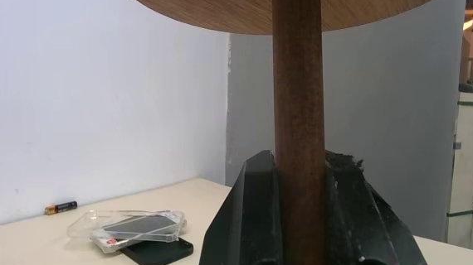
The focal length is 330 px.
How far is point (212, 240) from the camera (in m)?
0.06
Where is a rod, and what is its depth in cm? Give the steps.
Position in the image: (297, 79)
Edge pixels: (275, 146), (323, 145)
Size in pixels = sqrt((323 - 275)^2 + (146 - 145)^2) = 48 px
Physical size: about 1.2 cm
Depth = focal length * physical size / size in pixels = 330 * 1.2 / 48 = 8.2 cm
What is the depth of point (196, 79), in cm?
81.4
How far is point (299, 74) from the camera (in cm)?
8.0
